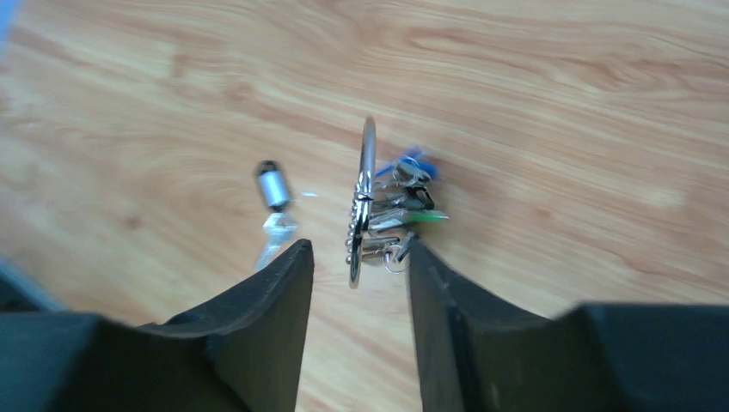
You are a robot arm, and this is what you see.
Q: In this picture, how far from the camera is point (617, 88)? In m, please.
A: 0.239 m
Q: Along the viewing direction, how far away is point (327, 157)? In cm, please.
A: 30.4 cm
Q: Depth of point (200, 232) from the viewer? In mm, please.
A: 339 mm
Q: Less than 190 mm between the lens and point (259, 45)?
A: no
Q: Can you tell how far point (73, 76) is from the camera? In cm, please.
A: 43.4 cm
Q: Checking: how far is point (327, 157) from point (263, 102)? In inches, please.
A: 3.4 in
